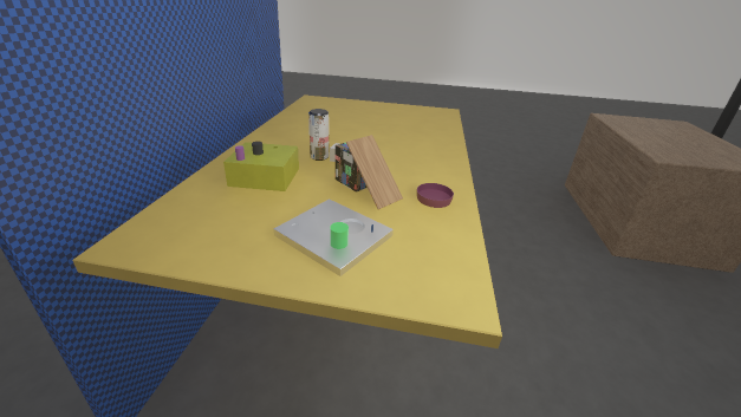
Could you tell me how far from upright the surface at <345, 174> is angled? about 0°
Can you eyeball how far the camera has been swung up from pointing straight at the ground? about 58°
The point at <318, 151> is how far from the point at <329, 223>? about 0.331 m
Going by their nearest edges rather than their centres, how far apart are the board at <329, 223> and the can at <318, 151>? about 0.235 m
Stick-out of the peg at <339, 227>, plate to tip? about 0.035 m
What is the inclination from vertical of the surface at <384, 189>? about 44°
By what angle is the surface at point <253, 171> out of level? about 90°
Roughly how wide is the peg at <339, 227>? about 0.032 m
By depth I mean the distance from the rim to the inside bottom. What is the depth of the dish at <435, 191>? about 0.015 m
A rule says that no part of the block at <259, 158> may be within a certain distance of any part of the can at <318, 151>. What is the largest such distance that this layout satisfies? about 0.064 m
